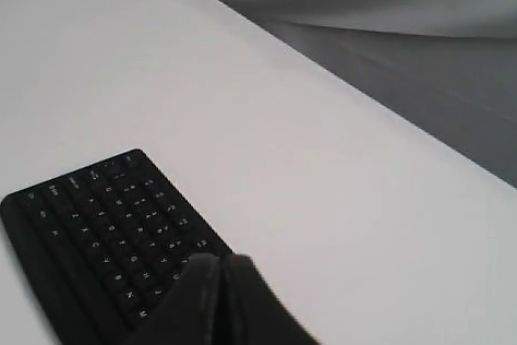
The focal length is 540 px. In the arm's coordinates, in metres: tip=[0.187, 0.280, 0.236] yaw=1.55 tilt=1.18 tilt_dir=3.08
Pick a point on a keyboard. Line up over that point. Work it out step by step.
Keyboard: at (100, 224)
Going straight down, the gripper lands: below the image
Offset right in the image ≈ -0.066 m
Offset up in the image ≈ 0.236 m
Image right, in the arm's axes = (cos(yaw), sin(yaw)) = (cos(1.55), sin(1.55)) = (0.021, 1.000)
Image up, in the arm's axes = (-sin(yaw), cos(yaw)) = (-1.000, 0.021)
Move = offset right × image right + offset up × image up = -0.066 × (0.021, 1.000) + 0.236 × (-1.000, 0.021) = (-0.237, -0.061) m
New position = tip + move = (0.187, 0.280) + (-0.237, -0.061) = (-0.050, 0.219) m
Length of the move = √((-0.237)² + (-0.061)²) = 0.245 m
Lined up to begin with (within 0.02 m)? 0.245 ≥ 0.02, so no
